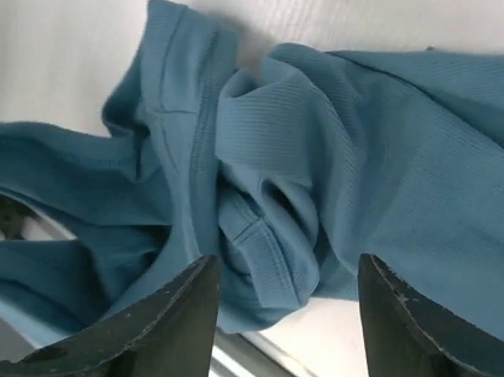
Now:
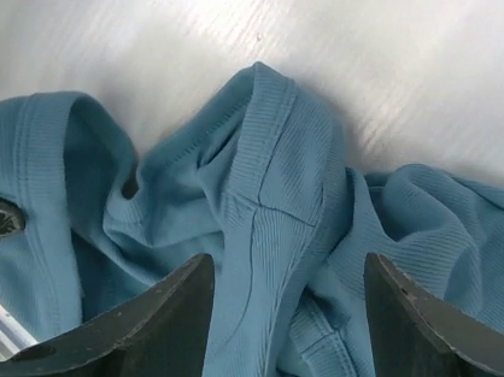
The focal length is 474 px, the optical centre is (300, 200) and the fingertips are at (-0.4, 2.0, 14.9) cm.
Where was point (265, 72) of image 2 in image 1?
[155, 3]
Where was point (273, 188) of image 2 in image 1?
[170, 94]
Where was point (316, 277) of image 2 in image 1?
[225, 166]
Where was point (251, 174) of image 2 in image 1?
[153, 87]
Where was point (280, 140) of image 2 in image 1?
[168, 52]
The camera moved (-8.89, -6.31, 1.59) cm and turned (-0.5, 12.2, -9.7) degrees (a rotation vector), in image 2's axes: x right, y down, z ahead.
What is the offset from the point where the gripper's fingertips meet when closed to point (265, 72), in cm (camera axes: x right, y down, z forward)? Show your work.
Same point in image 1: (155, 3)
Lens distortion: small
With the camera's turn undone = (155, 3) rotated by (0.5, -12.2, 9.7) degrees = (75, -52)
Parallax in x = 75 - 265 = -190 px
Pixels from centre = 75 - 300 = -225 px
Depth = (focal length × move right - pixels from centre × move ahead) / parallax = (474 × (-8.89) - (-225) × 1.59) / (-190) = (-4213.86 - (-357.75)) / (-190) = -3856.11 / (-190) = 20.3 cm
Right of the camera = (x - centre x) × depth / focal length = (265 - 300) × 20.3 / 474 = -1.5 cm
Down from the camera = (y - centre y) × depth / focal length = (72 - 200) × 20.3 / 474 = -5.5 cm
From the fingertips = (right, down, depth) - fingertips = (-1.5, -5.5, 20.3) - (-0.4, 2.0, 14.9) = (-1.1, -7.5, 5.4) cm
Is that point where the fingertips would close? no
